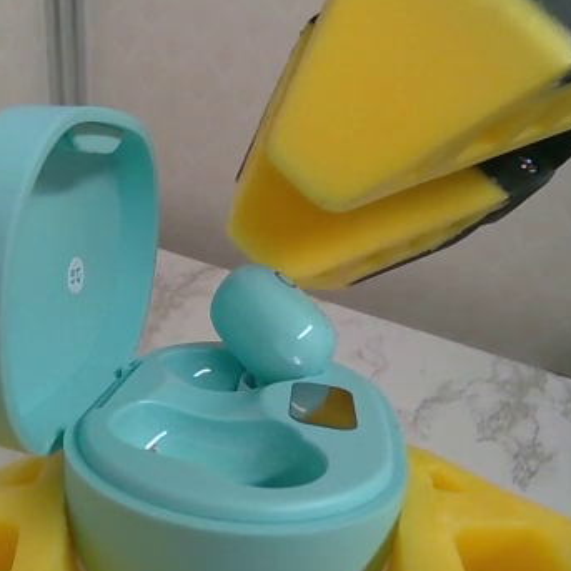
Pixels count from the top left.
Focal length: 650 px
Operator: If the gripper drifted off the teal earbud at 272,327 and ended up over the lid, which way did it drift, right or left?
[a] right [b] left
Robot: b
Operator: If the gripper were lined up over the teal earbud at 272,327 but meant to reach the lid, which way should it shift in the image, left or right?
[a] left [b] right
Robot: a
